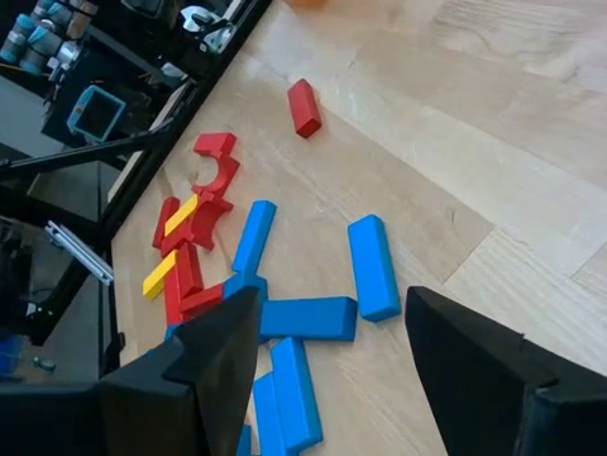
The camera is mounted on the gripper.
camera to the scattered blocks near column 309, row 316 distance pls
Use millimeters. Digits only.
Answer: 312
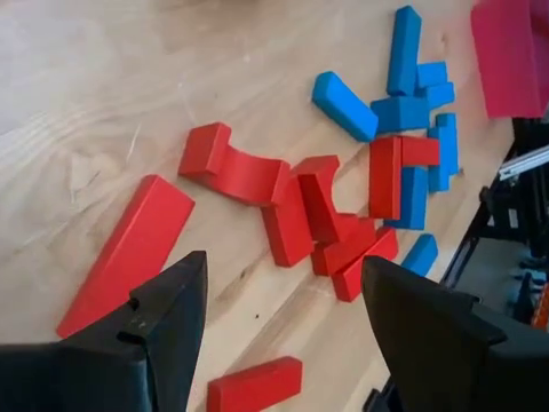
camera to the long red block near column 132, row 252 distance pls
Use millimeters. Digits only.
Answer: 186
